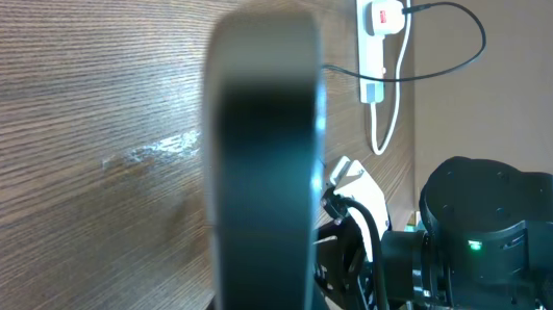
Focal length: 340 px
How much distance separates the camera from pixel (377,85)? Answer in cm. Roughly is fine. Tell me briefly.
About 52cm.
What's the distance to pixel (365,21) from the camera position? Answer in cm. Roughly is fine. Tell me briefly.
I'd say 49cm.
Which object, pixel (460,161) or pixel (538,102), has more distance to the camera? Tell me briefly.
That's pixel (538,102).
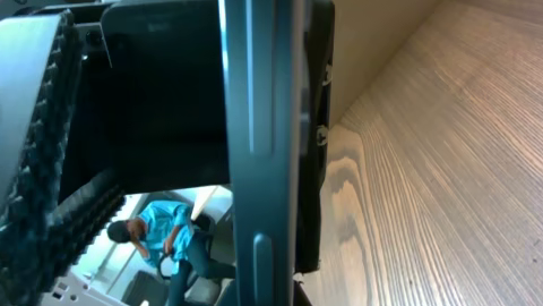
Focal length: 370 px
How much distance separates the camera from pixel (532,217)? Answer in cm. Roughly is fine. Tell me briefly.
About 32cm.
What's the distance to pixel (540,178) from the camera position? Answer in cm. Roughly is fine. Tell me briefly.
I'd say 34cm.
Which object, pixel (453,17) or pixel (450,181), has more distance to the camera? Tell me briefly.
That's pixel (453,17).
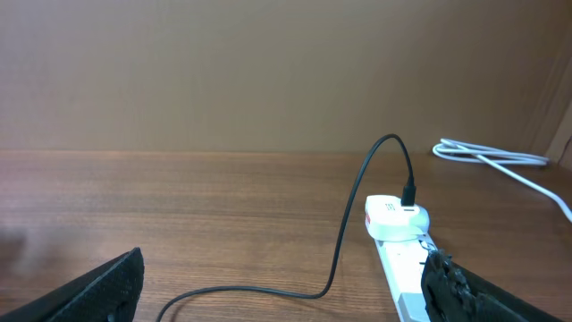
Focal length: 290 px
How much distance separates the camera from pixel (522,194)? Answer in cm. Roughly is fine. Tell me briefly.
About 48cm.
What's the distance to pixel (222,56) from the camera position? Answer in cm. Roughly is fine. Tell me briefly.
I'd say 56cm.
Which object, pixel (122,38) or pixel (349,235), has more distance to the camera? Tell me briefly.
That's pixel (122,38).
